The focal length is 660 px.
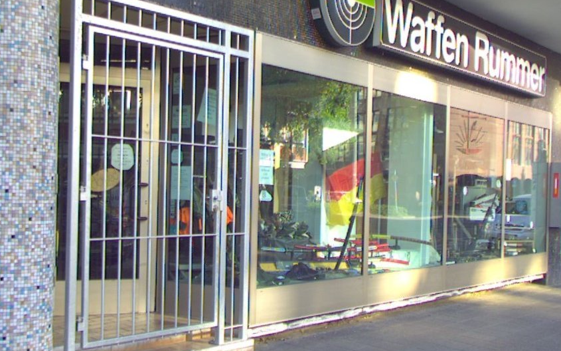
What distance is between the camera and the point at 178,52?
5.86 meters

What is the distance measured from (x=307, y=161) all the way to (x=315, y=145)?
0.72ft

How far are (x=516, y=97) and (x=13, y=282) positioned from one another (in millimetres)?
8083

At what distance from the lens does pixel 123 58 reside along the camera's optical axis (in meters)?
4.79

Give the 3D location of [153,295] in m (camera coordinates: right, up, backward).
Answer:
(-1.19, -1.07, -6.02)

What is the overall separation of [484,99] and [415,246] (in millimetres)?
2213

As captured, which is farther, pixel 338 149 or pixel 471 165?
pixel 471 165

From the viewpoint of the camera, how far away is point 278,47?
232 inches

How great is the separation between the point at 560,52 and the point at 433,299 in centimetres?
499

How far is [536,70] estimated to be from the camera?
1000 centimetres

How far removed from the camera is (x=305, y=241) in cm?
735

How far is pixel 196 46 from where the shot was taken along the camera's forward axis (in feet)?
17.0

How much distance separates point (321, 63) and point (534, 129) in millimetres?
6296

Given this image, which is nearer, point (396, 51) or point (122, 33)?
point (122, 33)

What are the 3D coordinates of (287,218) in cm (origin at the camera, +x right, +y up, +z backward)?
(7, -51, -807)

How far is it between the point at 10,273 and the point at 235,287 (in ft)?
7.54

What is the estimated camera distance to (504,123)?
12001 mm

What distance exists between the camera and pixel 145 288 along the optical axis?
19.4 ft

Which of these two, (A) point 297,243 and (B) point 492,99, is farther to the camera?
(B) point 492,99

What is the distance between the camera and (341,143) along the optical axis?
8251mm

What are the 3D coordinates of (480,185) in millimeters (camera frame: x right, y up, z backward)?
(3172, -158, -11040)

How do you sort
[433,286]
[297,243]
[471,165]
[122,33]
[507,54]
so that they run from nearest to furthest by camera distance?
[122,33] < [297,243] < [433,286] < [507,54] < [471,165]

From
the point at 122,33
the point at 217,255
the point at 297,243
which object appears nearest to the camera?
the point at 122,33
